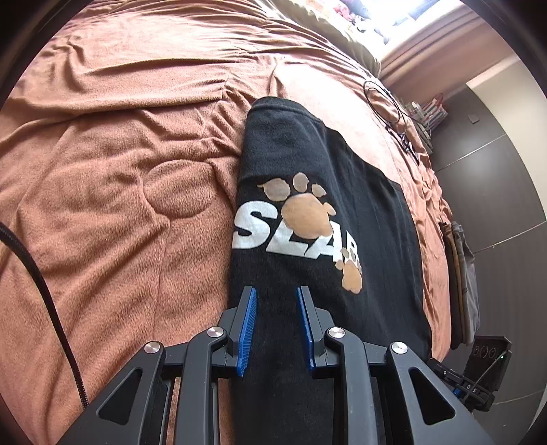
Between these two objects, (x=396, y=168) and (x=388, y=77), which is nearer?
(x=396, y=168)

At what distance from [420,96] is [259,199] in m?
1.843

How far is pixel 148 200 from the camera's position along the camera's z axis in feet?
0.404

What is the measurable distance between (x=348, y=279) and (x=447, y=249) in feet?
1.688

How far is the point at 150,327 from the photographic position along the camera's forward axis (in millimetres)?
103

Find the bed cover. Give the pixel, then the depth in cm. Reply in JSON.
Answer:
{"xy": [120, 171], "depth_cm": 11.5}

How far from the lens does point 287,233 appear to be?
14.4 centimetres

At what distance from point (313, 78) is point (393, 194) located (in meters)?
0.301

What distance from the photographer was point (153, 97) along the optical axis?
0.139 metres

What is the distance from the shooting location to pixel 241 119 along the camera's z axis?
0.199 m

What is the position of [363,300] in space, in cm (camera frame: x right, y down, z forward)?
(7.3, 5.1, 15.6)

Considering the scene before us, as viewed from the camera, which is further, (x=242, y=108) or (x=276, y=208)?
(x=242, y=108)

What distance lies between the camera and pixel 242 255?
134 mm

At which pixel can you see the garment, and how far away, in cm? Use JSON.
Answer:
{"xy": [308, 144], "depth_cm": 17.6}

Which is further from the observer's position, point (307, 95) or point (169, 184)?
point (307, 95)

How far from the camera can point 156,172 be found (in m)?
0.133

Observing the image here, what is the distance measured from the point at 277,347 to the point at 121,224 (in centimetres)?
12.5

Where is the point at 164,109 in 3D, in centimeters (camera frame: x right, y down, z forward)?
(-10.2, -12.0, 15.0)

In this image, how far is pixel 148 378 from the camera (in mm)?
48
